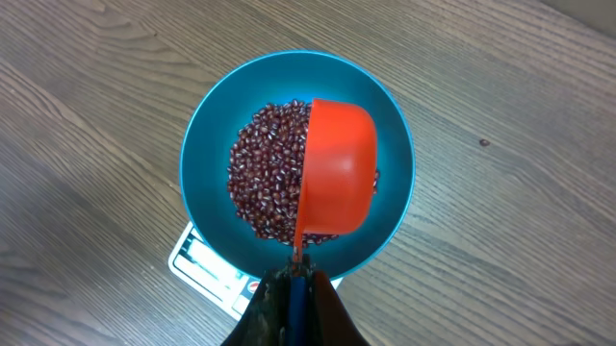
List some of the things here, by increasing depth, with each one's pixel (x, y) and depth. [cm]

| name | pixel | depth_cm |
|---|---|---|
| blue bowl | [283, 76] | 25.2 |
| white kitchen scale | [192, 259] | 30.4 |

